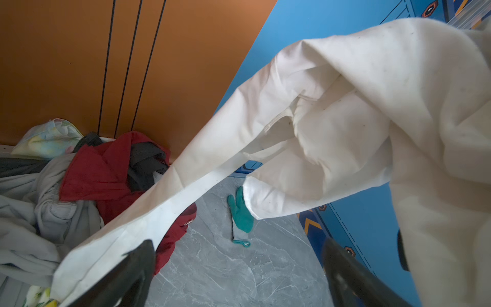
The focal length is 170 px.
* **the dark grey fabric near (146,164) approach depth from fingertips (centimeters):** 31.4
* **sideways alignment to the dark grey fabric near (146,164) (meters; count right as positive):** -0.232
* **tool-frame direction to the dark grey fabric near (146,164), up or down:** down
